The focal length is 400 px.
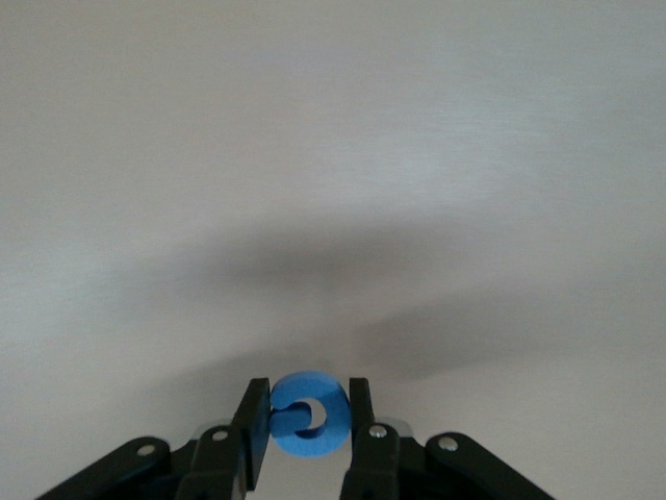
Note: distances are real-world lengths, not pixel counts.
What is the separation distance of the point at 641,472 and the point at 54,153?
1.077 ft

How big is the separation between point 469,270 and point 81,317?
0.658ft

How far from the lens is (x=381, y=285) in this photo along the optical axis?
19.4 cm

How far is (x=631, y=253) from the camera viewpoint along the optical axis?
0.18m

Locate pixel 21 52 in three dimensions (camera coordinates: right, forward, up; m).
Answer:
(-0.157, 0.200, 0.100)

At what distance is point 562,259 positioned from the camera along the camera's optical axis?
18.5 cm

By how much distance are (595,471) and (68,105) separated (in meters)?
0.32

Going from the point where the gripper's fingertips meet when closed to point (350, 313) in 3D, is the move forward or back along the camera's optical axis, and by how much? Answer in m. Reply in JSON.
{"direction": "forward", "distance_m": 0.033}

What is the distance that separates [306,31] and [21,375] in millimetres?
235

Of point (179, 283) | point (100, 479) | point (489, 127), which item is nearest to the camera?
point (100, 479)

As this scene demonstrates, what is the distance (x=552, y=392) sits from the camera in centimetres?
19.1

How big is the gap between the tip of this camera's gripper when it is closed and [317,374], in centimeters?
2.3

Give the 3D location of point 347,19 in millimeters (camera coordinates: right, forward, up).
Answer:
(5, 183, 107)

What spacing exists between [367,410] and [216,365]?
0.10 meters

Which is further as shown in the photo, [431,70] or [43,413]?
[43,413]

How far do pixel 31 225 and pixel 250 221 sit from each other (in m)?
0.12

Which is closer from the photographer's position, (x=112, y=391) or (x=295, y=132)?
(x=295, y=132)

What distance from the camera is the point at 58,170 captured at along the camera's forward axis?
204 millimetres

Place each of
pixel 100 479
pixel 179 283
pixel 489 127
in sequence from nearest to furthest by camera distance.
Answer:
pixel 100 479, pixel 489 127, pixel 179 283

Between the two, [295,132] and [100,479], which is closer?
[100,479]

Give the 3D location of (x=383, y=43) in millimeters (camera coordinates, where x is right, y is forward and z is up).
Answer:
(22, 183, 95)

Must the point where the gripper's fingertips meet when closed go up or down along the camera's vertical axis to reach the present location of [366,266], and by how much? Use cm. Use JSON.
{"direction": "up", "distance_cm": 5.3}

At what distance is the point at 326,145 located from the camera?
190 mm

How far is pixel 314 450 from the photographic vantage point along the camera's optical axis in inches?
5.73

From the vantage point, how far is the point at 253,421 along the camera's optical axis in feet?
0.42

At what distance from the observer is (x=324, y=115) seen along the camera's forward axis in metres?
0.19

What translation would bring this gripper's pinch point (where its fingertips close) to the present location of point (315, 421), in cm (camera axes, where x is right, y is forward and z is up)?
(0.2, 1.2, -1.4)
